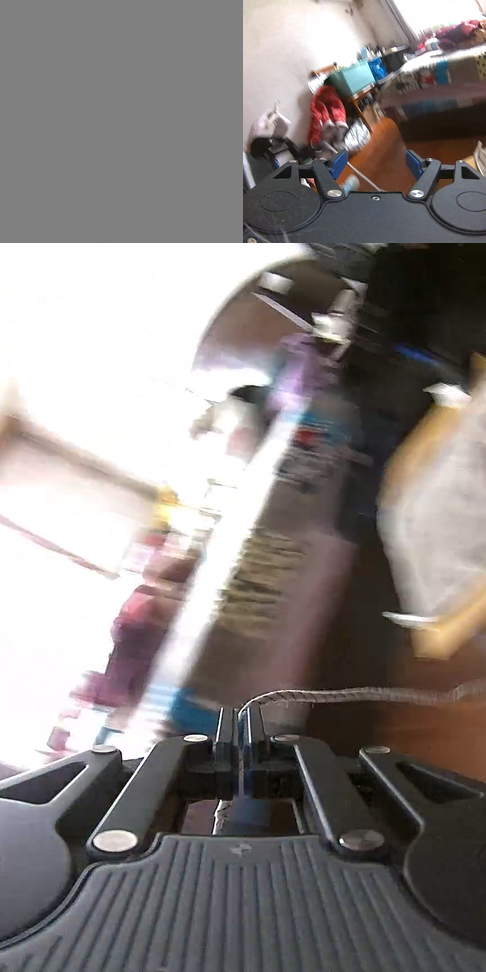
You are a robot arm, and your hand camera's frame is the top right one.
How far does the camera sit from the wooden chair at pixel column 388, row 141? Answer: 48.6 in.
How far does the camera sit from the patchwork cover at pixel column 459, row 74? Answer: 23.6 in.
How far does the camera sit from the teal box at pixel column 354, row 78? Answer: 57.2 in.
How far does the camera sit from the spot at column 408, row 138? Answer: 39.2 in.
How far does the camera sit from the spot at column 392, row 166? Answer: 36.4 in.
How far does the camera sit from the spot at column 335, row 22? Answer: 77.2 in.
